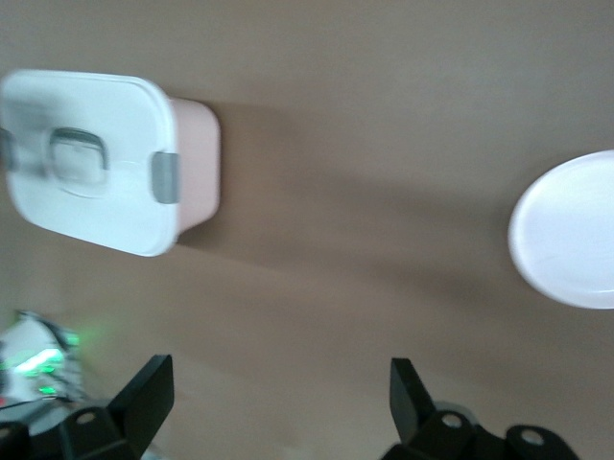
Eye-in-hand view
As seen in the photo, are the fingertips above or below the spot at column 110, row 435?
In the photo, the fingertips are above the spot at column 110, row 435.
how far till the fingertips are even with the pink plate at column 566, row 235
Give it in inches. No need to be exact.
11 in along the approach axis.
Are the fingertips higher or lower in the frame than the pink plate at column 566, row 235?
The fingertips are lower in the frame.
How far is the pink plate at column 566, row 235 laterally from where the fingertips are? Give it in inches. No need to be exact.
About 13 in right, I think.
